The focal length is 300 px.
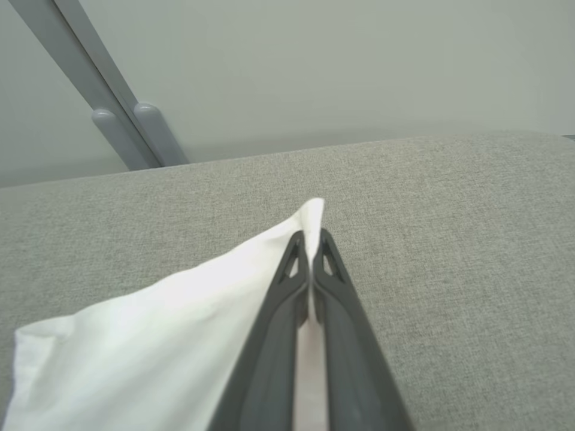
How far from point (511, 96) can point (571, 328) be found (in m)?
0.497

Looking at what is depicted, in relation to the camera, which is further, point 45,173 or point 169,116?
point 45,173

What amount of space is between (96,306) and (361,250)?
0.556ft

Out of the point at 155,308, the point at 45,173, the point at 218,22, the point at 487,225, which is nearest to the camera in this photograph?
the point at 155,308

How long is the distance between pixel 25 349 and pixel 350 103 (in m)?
0.494

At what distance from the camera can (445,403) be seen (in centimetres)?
15.0

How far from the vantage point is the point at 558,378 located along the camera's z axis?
0.155m

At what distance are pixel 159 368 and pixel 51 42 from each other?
0.445 m

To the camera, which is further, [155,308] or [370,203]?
[370,203]

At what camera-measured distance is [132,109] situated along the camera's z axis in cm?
47.6

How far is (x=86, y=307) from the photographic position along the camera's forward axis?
182mm

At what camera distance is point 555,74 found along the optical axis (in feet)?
1.551

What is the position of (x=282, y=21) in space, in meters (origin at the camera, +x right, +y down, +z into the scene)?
(-0.006, -0.251, 0.378)

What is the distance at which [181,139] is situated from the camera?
53.8 centimetres

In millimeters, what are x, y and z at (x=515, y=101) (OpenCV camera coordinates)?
(417, -209, 515)

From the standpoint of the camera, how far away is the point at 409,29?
397mm

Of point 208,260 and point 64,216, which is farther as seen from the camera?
point 64,216

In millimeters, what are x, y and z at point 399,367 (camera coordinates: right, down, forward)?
(62, 84, 160)

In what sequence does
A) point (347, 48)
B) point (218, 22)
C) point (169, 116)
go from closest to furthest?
1. point (218, 22)
2. point (347, 48)
3. point (169, 116)

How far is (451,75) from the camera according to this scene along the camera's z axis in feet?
1.523

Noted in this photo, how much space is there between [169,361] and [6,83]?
49.6cm

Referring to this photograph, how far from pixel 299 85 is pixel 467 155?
0.961ft

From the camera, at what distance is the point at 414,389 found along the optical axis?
0.154 meters
